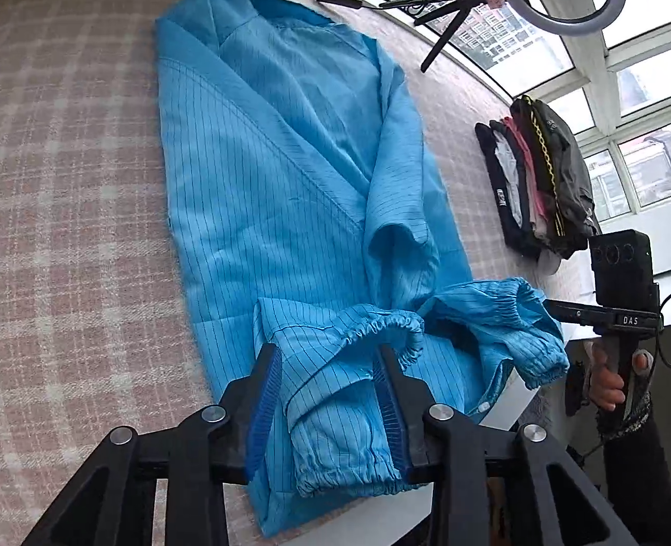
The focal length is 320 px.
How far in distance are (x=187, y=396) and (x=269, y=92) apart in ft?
0.78

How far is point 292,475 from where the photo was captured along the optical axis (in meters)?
0.17

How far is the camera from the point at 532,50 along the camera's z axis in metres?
0.60

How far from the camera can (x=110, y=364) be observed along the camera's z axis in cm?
14.6

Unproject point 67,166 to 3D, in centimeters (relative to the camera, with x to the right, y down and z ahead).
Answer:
(-17.5, -6.9, 14.5)

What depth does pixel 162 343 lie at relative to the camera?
16.8 centimetres

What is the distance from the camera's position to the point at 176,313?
0.18 metres

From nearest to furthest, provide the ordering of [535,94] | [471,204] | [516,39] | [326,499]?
[326,499] → [471,204] → [516,39] → [535,94]

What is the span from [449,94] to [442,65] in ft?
0.38

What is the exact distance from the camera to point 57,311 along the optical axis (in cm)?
13.1

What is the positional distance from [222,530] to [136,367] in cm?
14.5

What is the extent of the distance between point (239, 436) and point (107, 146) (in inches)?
8.06

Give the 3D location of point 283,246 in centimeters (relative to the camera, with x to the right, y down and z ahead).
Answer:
(-3.5, -1.8, 21.3)

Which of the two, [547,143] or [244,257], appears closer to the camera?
[244,257]

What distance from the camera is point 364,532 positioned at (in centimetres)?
21.7

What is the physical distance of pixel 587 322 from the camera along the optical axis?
21.1 centimetres

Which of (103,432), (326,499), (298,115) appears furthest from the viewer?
(298,115)

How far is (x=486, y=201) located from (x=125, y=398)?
1.748 ft

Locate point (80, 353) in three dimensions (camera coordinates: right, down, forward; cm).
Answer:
(-14.5, 4.7, 13.6)

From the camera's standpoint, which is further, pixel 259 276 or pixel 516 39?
pixel 516 39

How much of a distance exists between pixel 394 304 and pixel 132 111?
0.25 meters

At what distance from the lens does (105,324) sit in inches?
5.85

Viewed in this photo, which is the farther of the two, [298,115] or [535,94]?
[535,94]
